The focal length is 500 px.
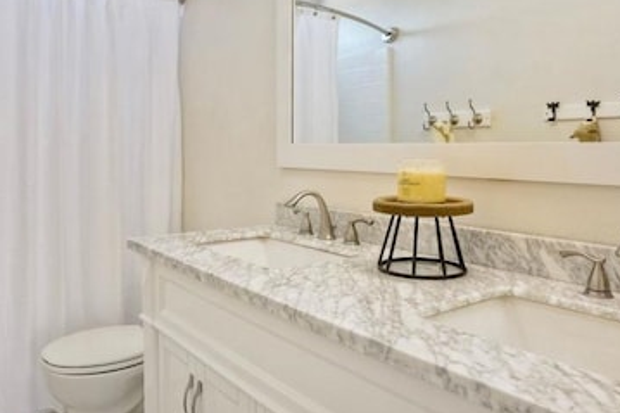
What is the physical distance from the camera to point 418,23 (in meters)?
1.38

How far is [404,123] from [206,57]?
1.20 metres

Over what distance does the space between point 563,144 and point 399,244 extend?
47 centimetres

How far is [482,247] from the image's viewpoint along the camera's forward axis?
1.21m

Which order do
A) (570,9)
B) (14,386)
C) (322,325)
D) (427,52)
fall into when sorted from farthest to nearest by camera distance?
(14,386) → (427,52) → (570,9) → (322,325)

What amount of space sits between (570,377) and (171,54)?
218 cm

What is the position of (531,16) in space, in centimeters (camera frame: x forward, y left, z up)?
(114, -49, 43)

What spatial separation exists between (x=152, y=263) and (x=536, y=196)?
1011mm

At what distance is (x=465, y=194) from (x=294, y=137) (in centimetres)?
68

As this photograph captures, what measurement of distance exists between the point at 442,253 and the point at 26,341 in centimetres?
177

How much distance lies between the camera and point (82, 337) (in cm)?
195

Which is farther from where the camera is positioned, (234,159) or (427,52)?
(234,159)

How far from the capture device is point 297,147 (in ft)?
5.64

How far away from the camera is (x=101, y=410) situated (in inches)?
72.0

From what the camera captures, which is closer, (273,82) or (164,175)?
(273,82)

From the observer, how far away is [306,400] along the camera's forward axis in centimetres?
93

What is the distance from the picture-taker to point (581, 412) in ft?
1.84

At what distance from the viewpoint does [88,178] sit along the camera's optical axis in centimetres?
219

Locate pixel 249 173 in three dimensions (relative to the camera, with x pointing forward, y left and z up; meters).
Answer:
(2.00, 0.25, 0.14)

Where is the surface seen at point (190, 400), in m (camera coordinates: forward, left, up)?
(1.29, 0.31, -0.49)

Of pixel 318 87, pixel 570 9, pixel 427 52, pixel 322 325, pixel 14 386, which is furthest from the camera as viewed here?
pixel 14 386

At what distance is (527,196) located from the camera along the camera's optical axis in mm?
1164

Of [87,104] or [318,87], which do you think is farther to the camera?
[87,104]
